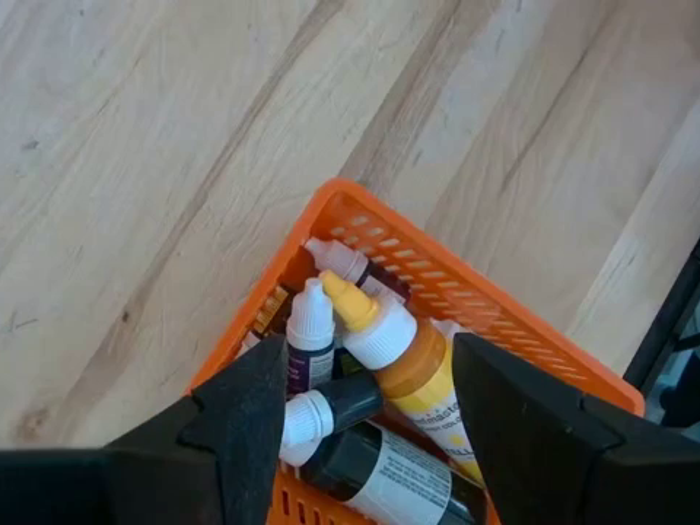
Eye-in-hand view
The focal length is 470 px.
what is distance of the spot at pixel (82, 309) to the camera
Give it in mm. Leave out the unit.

183

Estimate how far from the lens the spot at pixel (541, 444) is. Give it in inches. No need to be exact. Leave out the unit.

3

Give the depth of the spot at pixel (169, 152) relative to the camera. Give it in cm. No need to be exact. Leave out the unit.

19

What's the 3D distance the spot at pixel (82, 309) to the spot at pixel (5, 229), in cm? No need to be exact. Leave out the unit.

4

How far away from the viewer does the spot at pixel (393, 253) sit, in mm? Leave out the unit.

174

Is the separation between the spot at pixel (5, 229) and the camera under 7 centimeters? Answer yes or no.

no

